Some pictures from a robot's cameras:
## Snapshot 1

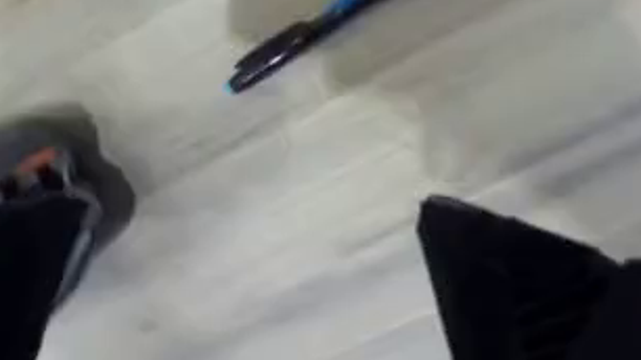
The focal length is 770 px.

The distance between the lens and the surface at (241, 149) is 45.0 cm.
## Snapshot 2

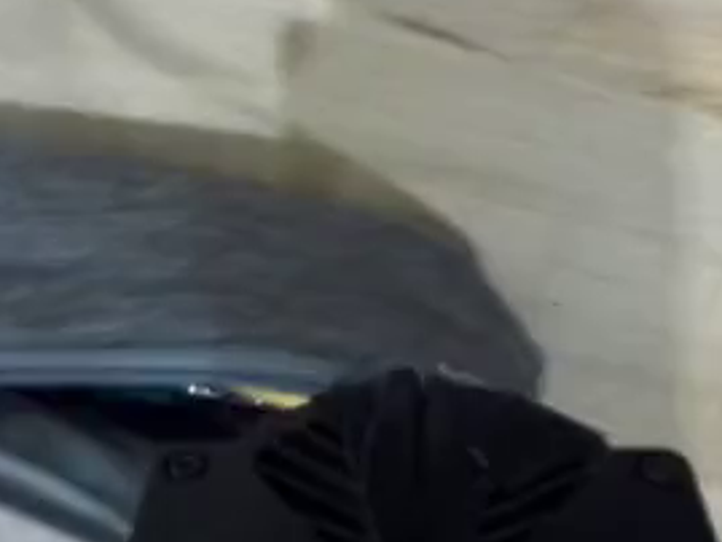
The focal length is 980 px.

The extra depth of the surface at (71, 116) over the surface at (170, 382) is 8.1 cm.
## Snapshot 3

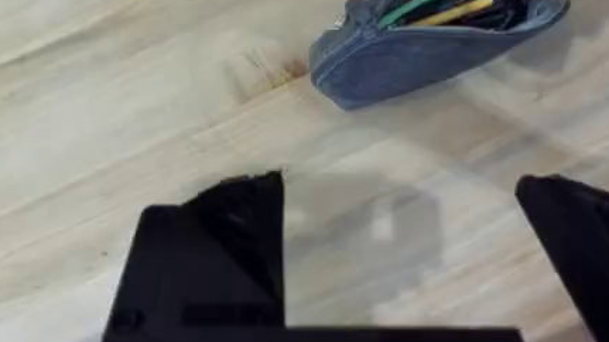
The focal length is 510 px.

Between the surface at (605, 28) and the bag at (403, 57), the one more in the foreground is the bag at (403, 57).
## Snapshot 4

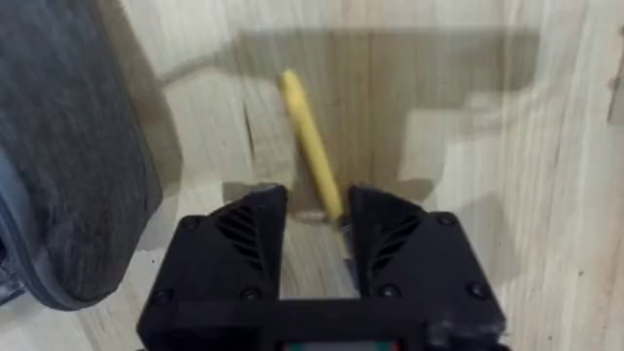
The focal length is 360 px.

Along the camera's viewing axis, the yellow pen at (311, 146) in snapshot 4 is 19.3 cm out.
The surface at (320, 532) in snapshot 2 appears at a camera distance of 15.1 cm.
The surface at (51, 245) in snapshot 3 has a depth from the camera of 47.9 cm.
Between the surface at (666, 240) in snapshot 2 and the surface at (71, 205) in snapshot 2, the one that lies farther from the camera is the surface at (666, 240) in snapshot 2.
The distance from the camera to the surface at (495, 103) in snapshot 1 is 43.2 cm.
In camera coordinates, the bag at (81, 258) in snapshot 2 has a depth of 24.0 cm.
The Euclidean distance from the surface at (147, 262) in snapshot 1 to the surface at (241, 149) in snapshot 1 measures 9.9 cm.
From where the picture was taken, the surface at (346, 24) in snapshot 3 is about 44.7 cm away.
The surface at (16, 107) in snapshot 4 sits 10.6 cm from the camera.
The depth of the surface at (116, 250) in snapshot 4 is 15.7 cm.
